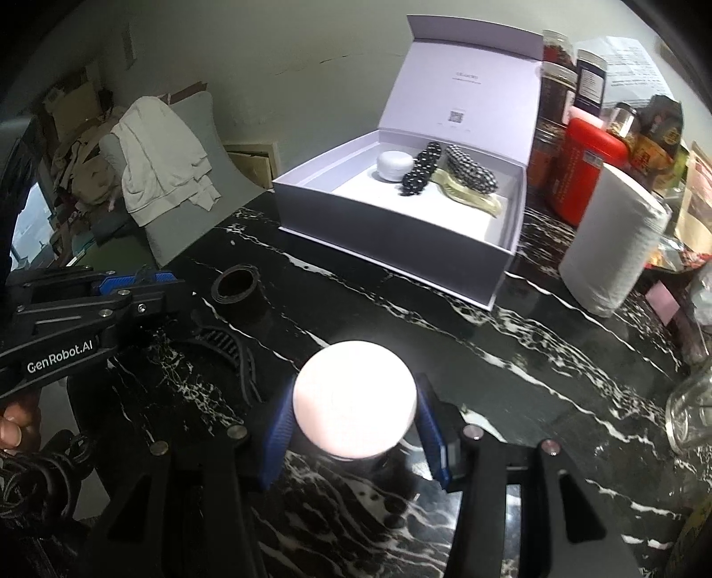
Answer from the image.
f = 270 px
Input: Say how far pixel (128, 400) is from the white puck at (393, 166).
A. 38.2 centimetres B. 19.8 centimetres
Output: A
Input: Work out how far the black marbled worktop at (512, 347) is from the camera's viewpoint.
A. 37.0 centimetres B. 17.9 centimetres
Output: B
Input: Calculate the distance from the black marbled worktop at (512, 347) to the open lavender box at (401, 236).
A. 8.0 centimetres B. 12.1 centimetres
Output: B
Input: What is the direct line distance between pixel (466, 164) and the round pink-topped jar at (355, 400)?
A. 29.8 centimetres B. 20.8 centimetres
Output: A
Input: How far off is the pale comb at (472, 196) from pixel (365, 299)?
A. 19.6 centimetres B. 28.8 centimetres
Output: A
